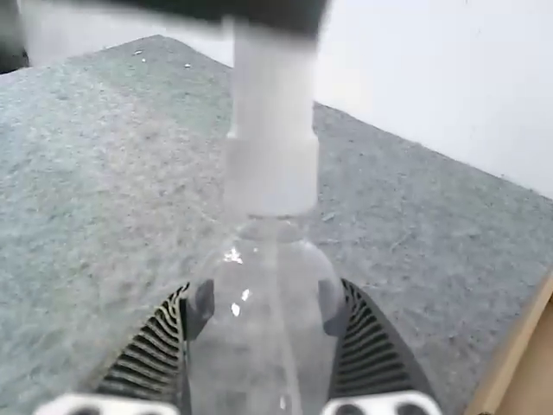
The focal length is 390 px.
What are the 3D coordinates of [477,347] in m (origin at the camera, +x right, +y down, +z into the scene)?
(0.123, 0.089, 0.249)

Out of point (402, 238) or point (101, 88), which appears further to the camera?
point (101, 88)

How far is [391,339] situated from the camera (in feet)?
0.303

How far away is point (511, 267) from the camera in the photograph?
11.86 inches

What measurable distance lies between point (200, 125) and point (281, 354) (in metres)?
0.334

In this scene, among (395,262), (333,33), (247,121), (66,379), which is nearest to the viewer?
(247,121)

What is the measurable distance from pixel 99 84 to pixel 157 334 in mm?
456

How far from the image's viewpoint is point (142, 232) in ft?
0.968

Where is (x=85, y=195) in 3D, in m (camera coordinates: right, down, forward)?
(-0.162, -0.010, 0.319)

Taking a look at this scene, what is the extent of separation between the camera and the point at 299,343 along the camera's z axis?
107 millimetres

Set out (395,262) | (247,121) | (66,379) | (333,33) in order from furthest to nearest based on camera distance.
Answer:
(333,33), (395,262), (66,379), (247,121)

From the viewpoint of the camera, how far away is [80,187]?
32.6 cm

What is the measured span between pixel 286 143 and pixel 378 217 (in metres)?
0.246

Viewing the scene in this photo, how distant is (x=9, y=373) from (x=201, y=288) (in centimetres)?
18.5

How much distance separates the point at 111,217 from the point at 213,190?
83 millimetres

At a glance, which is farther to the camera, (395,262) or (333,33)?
(333,33)

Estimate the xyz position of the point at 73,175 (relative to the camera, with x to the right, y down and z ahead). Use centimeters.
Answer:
(-18.1, -2.9, 33.6)

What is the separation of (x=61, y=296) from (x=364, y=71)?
0.350 m

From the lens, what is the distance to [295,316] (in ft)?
0.352

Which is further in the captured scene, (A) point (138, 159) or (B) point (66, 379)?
(A) point (138, 159)

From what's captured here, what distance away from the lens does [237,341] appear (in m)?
0.106

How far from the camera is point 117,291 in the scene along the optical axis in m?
0.258

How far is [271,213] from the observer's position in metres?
0.102
